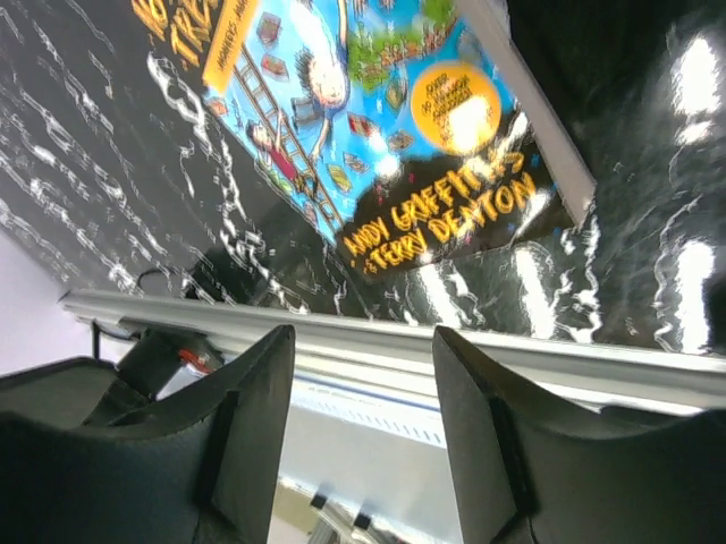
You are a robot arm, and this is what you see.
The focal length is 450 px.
I need to know: is the aluminium rail at (374, 341) over 30 inches from the camera? Reply YES or NO. NO
Is point (366, 223) more in the foreground than point (19, 315)? Reply YES or NO. YES
Could you work out the distance between point (19, 315) and the aluminium rail at (374, 341)? Use a full sentence. Taking depth into account, point (19, 315) and the aluminium rail at (374, 341) are 26.3 inches apart.
What distance separates point (457, 275) from the camera? Use a full sentence. Point (457, 275) appears at a camera distance of 9.7 inches.
Estimate how far from the lens point (100, 146) is. Use a full sentence. From where the picture was taken, point (100, 146) is about 12.9 inches away.
